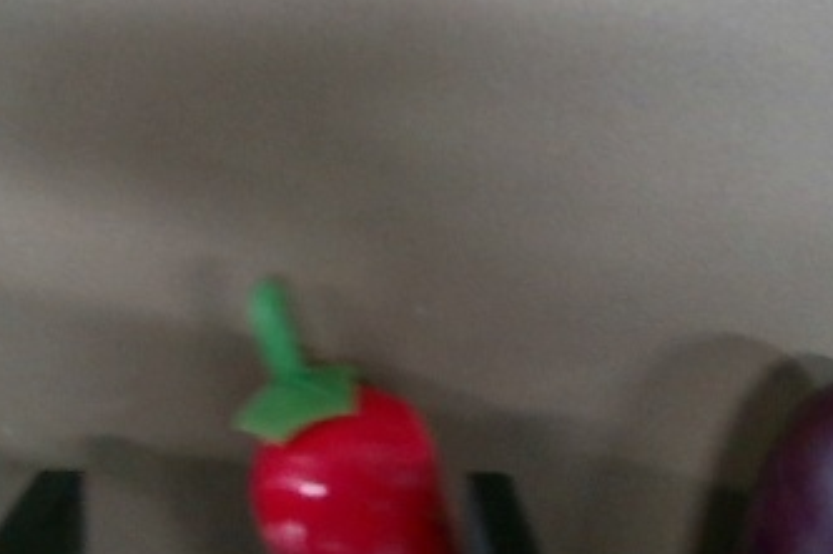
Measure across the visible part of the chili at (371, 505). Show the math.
Physical size: about 2.9 cm
Edge pixels: (261, 537), (442, 486)
Size in the image = sqrt((442 - 261)^2 + (537 - 486)^2) = 188 px
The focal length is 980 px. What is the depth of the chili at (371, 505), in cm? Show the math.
Distance from the camera = focal length * physical size / size in the image = 980 * 2.9 / 188 = 15.1 cm
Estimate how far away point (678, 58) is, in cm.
14.9
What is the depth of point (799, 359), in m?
0.164
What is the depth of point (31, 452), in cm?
15.9
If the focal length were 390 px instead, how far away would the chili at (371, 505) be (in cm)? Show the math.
Distance from the camera = focal length * physical size / size in the image = 390 * 2.9 / 188 = 6.0 cm
